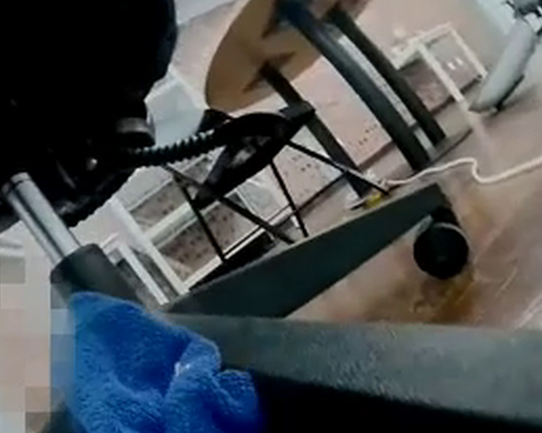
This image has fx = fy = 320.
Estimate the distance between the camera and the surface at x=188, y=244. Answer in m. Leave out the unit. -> 2.72
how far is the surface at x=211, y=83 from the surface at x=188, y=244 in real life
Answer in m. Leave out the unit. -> 1.73
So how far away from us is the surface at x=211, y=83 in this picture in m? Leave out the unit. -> 1.25
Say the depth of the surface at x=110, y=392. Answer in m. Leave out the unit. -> 0.08
